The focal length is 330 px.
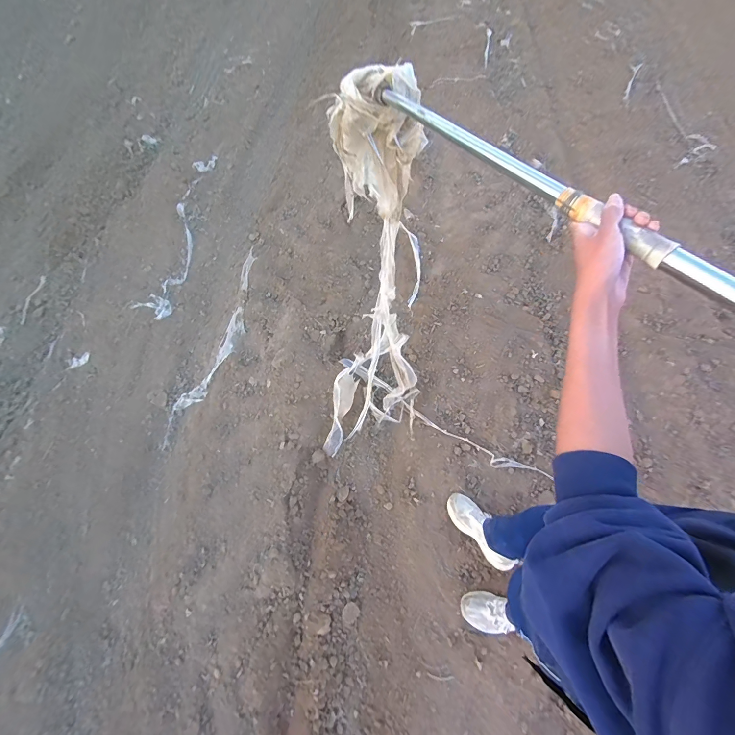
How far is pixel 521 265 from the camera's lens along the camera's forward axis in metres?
1.59

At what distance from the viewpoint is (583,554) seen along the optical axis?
241 mm

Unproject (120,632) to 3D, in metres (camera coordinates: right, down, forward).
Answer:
(-0.850, 0.912, 1.150)

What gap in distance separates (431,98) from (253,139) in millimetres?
1180

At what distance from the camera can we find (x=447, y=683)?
98.8 centimetres

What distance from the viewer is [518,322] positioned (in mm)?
1452

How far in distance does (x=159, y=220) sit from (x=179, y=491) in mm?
1530

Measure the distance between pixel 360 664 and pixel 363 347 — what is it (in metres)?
1.11

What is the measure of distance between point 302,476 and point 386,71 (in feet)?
3.94

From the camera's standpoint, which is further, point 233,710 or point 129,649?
point 129,649

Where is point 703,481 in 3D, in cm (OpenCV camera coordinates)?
(109.2, 37.2, 108.6)

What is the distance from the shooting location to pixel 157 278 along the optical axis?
5.815 ft

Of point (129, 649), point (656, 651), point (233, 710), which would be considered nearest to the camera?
point (656, 651)

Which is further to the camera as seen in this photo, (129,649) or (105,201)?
(105,201)

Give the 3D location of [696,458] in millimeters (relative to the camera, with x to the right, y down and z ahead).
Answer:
(1104, 307, 1120)

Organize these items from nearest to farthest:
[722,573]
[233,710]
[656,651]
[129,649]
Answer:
[656,651] < [722,573] < [233,710] < [129,649]

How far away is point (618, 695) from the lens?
208 mm

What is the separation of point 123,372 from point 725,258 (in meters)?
2.73

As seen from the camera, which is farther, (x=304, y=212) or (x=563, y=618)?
(x=304, y=212)

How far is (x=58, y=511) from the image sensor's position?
1.32m

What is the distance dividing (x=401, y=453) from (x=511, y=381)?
528 mm

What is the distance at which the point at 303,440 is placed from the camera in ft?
4.33

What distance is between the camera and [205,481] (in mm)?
1322
